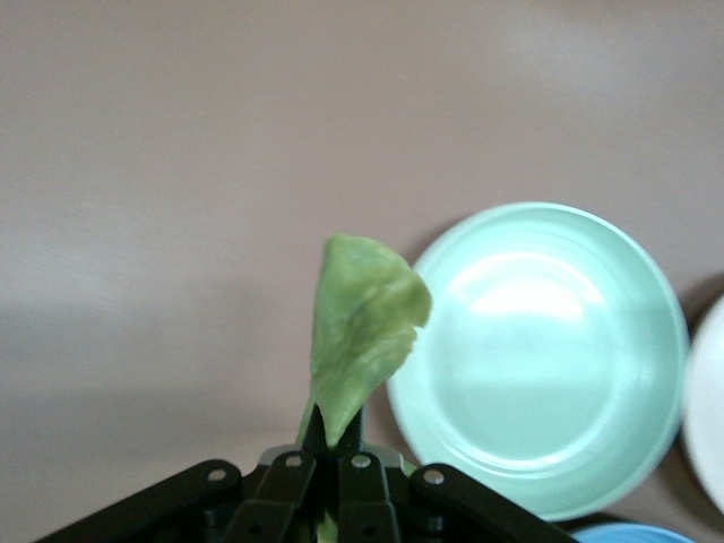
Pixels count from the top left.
closer one (the mint plate at (543, 362), the lettuce at (362, 328)) ... lettuce
the lettuce at (362, 328) to the mint plate at (543, 362) straight line (centimetres) ... 19.4
viewer distance to point (282, 316) (centimetres) ... 27.8
line length point (95, 333) to point (515, 235) (centimetres) ... 26.9
distance from camera to point (68, 166) (centimetres) ... 26.9
range to point (217, 46) (centimetres) ... 28.6
